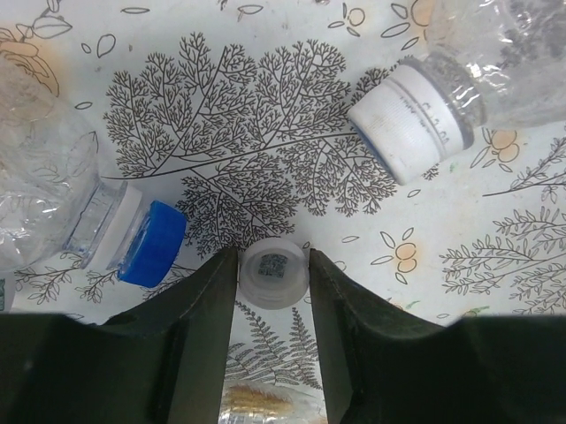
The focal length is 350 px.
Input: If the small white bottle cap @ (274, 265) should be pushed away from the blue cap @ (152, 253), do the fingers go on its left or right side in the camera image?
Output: left
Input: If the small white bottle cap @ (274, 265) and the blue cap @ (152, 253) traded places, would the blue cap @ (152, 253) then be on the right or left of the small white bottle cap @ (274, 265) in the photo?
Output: right
